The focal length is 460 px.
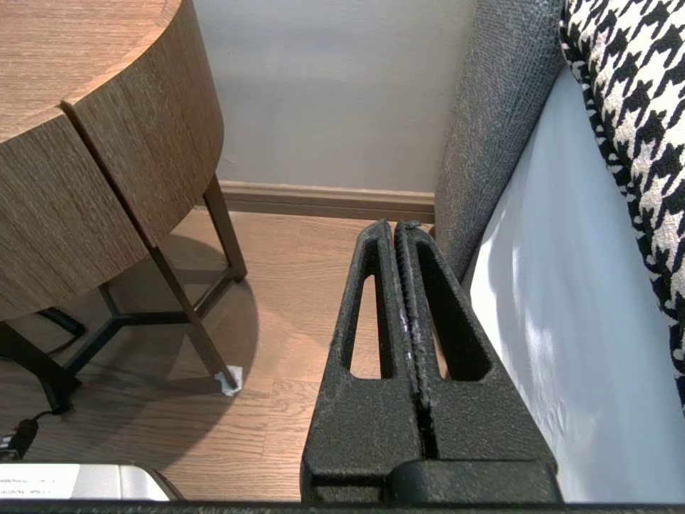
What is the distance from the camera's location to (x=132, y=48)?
0.336 metres

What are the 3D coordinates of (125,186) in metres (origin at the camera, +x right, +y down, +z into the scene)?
(-0.178, -0.058, 0.374)

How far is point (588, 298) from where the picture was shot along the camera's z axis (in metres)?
0.307

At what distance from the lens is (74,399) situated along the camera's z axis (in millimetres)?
850

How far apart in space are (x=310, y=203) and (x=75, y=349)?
1.935 feet

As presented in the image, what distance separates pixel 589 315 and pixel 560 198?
91mm

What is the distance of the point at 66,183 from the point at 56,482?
14.36 inches

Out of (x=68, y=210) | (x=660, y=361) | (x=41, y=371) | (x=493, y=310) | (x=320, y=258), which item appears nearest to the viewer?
(x=660, y=361)

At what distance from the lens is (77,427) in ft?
2.675

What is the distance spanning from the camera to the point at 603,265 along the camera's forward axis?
292mm

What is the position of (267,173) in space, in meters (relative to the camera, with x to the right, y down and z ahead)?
(-0.173, -0.194, 1.059)

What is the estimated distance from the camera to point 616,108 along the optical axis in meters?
0.270

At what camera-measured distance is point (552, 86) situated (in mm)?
331

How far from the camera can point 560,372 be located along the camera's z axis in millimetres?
333

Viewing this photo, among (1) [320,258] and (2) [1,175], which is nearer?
(2) [1,175]

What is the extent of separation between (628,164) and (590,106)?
2.60 inches

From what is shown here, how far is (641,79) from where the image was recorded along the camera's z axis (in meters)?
0.257

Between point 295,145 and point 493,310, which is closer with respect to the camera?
point 493,310

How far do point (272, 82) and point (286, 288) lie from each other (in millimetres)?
421

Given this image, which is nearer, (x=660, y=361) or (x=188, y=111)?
(x=660, y=361)

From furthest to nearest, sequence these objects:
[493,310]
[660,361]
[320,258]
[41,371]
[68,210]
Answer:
[320,258] > [41,371] > [493,310] > [68,210] > [660,361]

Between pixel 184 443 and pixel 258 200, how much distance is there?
57.0cm

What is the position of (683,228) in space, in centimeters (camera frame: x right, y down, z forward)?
(16.1, -1.3, 21.4)
